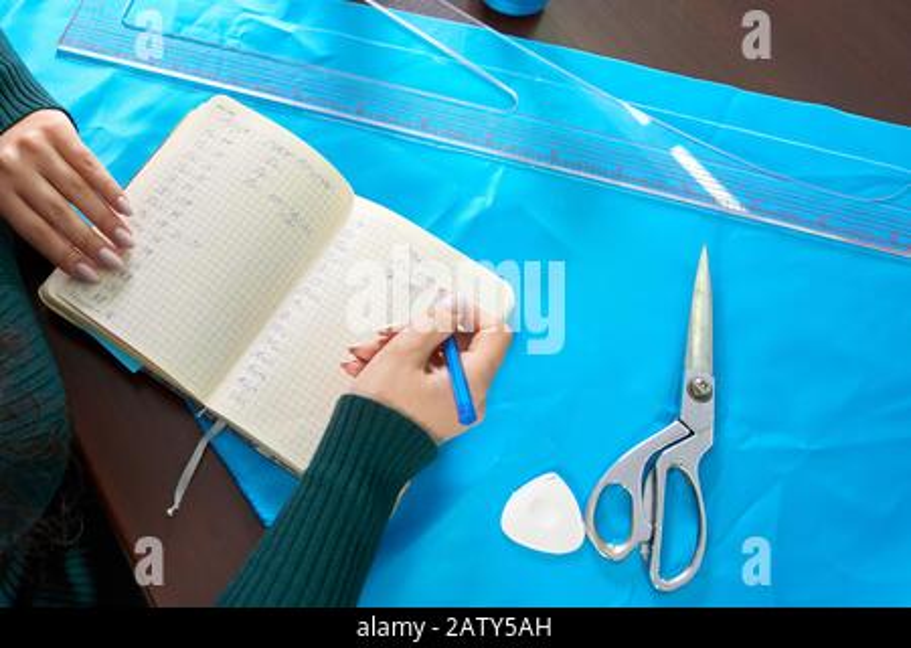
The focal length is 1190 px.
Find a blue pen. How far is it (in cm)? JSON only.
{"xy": [460, 383], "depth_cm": 81.7}
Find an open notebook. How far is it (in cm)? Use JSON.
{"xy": [260, 276], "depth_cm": 86.8}
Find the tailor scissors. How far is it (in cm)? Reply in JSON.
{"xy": [667, 454], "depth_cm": 86.8}
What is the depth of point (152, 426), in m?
0.84
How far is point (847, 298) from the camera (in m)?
0.96
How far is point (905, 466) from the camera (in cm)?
90.3
